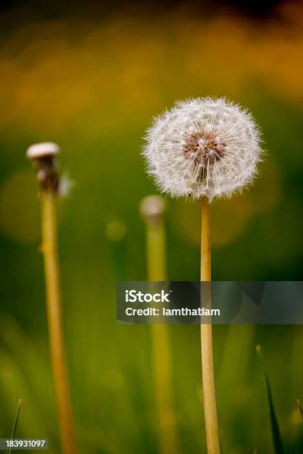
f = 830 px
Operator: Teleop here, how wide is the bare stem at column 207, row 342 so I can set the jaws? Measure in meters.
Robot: roughly 0.004 m
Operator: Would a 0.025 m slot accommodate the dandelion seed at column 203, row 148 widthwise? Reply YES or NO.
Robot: NO
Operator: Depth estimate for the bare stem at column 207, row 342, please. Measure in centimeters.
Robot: roughly 30.5 cm
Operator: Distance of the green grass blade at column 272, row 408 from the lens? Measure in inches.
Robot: roughly 12.6 in
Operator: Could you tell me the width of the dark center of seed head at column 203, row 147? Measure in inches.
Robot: roughly 0.6 in
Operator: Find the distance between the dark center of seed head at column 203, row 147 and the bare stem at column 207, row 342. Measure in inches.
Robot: roughly 2.8 in
